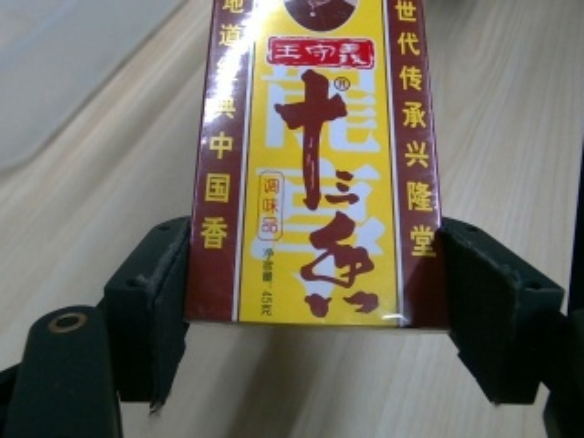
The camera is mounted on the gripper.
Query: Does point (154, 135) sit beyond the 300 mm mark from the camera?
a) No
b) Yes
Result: a) No
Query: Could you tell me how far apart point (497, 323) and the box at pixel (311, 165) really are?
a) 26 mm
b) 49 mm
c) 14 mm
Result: b) 49 mm
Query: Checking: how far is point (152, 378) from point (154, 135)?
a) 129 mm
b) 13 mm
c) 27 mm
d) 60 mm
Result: a) 129 mm
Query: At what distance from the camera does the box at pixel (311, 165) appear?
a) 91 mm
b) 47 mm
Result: a) 91 mm
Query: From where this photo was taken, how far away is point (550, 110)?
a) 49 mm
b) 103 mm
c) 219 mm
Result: c) 219 mm
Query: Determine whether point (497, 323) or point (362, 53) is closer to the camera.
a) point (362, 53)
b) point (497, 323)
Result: b) point (497, 323)
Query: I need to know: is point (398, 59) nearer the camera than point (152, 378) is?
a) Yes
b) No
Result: b) No
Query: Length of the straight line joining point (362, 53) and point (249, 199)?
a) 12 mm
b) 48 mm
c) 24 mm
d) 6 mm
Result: b) 48 mm
